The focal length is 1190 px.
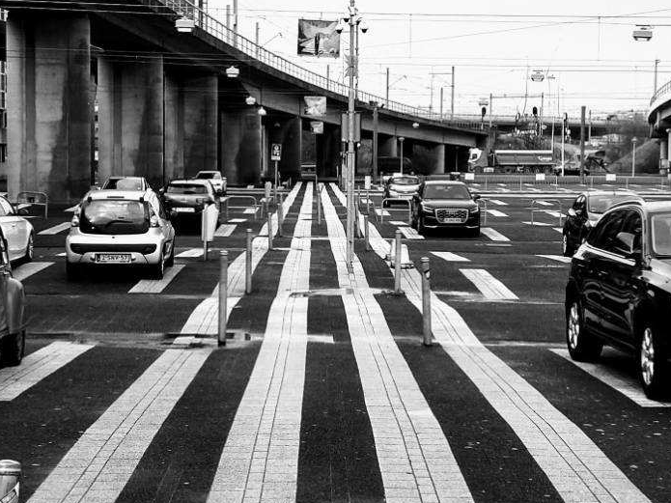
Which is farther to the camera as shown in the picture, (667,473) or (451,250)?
(451,250)

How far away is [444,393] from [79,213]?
1272 cm

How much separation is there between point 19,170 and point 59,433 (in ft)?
142

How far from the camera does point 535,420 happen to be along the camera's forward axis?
29.7ft

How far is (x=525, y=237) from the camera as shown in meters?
36.1

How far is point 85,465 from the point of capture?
24.4 feet

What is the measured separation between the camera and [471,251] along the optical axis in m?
30.2

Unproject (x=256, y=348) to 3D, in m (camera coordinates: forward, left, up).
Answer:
(13.56, 0.90, -1.09)

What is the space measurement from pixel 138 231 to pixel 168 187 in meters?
16.5

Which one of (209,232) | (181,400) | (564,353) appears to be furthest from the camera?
(209,232)

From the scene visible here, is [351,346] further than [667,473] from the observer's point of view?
Yes

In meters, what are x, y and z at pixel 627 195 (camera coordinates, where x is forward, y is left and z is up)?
(30.52, -7.46, 1.43)

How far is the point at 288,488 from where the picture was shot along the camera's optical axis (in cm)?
690

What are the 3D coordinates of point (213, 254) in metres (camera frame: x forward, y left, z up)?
(27.16, 2.76, -0.07)

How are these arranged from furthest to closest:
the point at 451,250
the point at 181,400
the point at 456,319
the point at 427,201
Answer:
the point at 427,201, the point at 451,250, the point at 456,319, the point at 181,400

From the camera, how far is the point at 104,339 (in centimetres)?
1437

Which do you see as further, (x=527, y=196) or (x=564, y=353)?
(x=527, y=196)

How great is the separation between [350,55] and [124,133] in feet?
136

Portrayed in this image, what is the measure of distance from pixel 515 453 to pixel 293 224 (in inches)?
1324

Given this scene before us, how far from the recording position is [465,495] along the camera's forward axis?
6751mm

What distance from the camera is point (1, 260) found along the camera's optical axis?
11.4 m

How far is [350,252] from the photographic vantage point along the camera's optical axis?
24.5 meters

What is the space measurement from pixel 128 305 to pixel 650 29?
26.2 metres
